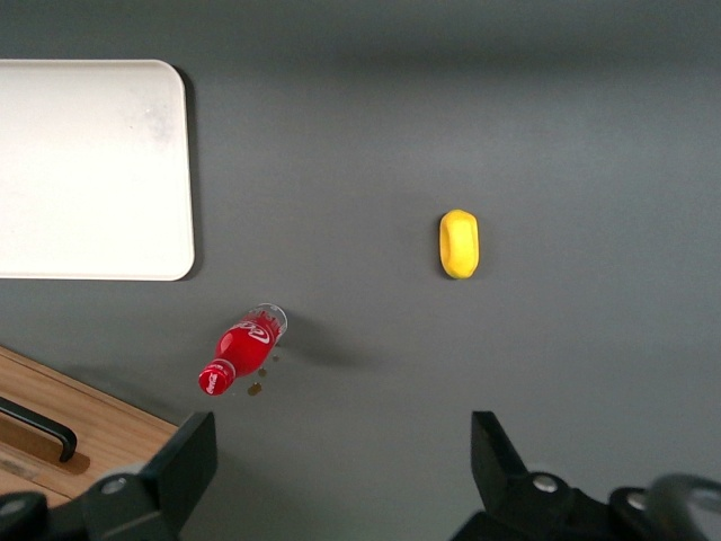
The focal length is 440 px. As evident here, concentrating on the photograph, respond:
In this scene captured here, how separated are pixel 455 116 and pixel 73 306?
552 mm

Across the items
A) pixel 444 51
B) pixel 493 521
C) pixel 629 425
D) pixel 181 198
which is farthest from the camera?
pixel 629 425

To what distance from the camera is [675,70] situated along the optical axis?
1.662 feet

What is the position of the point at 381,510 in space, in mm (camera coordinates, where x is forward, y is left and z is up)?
(614, -22, -341)

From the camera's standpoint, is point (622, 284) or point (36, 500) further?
point (622, 284)

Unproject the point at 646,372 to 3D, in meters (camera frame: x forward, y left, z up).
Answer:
(0.569, -0.371, -0.135)

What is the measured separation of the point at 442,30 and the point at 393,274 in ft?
0.97

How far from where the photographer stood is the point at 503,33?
1.653ft

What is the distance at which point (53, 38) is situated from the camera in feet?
1.70

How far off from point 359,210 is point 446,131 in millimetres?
142

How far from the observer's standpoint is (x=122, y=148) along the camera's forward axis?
0.54 meters

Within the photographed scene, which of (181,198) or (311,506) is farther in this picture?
(311,506)

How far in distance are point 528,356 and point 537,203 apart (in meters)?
0.20

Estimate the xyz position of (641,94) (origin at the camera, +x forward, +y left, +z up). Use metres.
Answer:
(0.512, -0.328, 0.211)

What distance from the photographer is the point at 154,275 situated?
562mm

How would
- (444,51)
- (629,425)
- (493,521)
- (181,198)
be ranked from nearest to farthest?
(493,521) < (444,51) < (181,198) < (629,425)

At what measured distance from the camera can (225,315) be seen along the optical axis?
0.57 m

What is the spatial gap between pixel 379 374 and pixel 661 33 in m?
0.53

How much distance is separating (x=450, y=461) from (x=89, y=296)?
536mm

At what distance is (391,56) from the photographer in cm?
51.1

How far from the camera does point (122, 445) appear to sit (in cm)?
52.2

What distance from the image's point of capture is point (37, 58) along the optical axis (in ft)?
1.71
